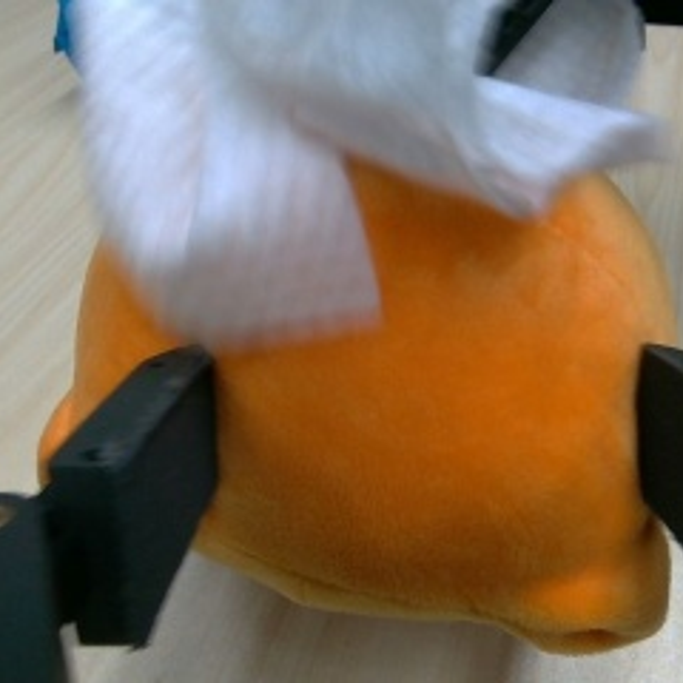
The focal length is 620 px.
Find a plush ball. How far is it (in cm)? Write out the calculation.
Position in the image: (425, 496)
Edge pixels: (217, 392), (632, 417)
Apparent size = sqrt((632 - 217)^2 + (417 - 392)^2) = 416 px
Real size ≈ 6.0 cm
Distance from the camera = focal length * real size / apparent size = 620 * 6.0 / 416 = 8.9 cm
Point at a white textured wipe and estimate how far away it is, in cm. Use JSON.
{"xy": [291, 112], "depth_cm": 8.0}
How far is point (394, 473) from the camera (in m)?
0.083
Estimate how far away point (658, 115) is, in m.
0.314
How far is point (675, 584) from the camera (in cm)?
15.8
